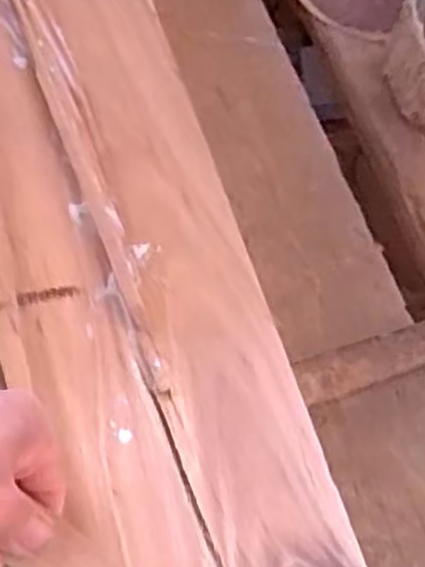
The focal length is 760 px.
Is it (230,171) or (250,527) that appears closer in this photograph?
(250,527)

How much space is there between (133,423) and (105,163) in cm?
15.6

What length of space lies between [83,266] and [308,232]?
252mm

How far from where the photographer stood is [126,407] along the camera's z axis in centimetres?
39.7

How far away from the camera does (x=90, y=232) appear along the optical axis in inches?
17.20

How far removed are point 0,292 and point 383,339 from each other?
0.26 meters

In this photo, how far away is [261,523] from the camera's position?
1.263 feet

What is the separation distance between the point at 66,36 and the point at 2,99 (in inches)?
2.75

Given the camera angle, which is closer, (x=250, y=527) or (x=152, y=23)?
(x=250, y=527)

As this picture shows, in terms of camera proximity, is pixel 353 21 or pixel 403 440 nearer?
pixel 403 440

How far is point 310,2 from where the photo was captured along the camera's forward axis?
2.297ft

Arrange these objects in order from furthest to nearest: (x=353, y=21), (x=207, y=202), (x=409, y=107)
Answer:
1. (x=353, y=21)
2. (x=409, y=107)
3. (x=207, y=202)

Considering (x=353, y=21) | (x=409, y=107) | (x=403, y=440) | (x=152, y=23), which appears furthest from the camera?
(x=353, y=21)

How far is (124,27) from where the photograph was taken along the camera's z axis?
50.3 cm

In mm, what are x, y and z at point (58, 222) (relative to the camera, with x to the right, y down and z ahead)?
(-88, -34, 438)

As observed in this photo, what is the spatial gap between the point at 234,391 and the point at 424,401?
0.742 ft

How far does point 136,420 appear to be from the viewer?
0.40m

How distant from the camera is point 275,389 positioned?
1.342 ft

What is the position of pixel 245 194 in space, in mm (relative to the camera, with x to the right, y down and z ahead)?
(27, -73, 657)

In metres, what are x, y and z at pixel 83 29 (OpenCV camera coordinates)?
(-0.083, -0.159, 0.505)

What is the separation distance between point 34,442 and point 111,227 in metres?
0.15

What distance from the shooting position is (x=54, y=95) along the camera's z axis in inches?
18.48

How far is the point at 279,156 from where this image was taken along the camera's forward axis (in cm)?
65.5
